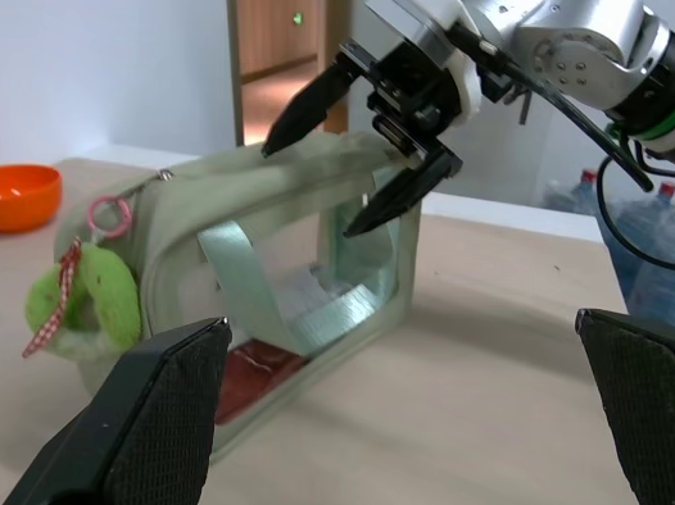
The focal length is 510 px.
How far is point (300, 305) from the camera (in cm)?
34.8
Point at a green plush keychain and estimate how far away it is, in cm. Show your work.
Location: (91, 323)
Edge pixels: (82, 361), (85, 244)
Apparent span = √((85 − 82)² + (361 − 244)²) = 117 px
True span ≈ 5.7 cm
Distance = focal length × true span ÷ apparent span = 510 × 5.7 ÷ 117 = 24.8 cm
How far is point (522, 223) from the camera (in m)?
0.675
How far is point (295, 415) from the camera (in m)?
0.345
